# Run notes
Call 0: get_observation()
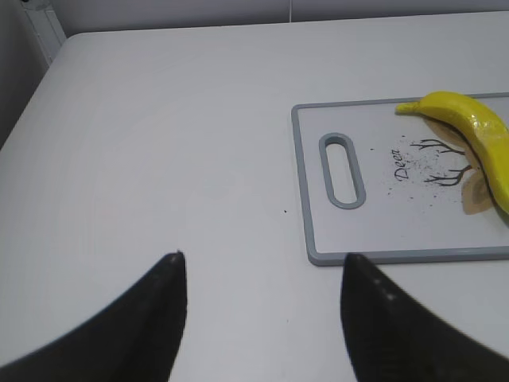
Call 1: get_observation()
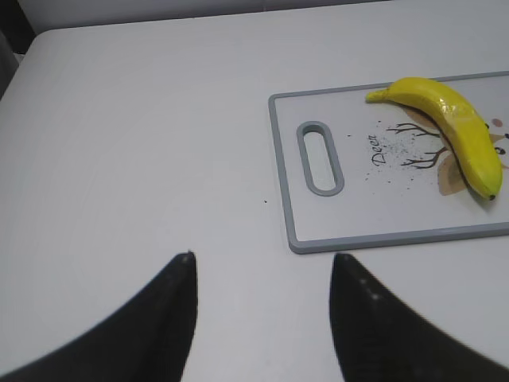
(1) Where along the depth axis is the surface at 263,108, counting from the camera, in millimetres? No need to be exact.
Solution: approximately 496 millimetres
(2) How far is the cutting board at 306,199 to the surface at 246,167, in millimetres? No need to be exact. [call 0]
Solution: approximately 84 millimetres
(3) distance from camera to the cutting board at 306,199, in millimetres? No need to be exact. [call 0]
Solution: approximately 409 millimetres
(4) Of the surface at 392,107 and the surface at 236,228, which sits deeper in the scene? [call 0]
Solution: the surface at 392,107
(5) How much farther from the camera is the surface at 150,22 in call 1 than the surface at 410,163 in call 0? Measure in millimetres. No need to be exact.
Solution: 205 millimetres
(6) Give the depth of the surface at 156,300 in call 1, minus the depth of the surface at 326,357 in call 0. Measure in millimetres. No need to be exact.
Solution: -226 millimetres
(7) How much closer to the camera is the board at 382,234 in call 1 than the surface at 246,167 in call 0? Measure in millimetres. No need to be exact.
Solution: 78 millimetres
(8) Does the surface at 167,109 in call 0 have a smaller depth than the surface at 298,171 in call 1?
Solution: no
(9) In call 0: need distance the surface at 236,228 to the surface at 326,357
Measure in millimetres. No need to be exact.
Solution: approximately 145 millimetres
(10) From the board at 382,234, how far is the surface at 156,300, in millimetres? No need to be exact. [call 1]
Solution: approximately 316 millimetres
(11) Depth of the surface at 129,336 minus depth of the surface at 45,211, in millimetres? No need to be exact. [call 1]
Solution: approximately -340 millimetres
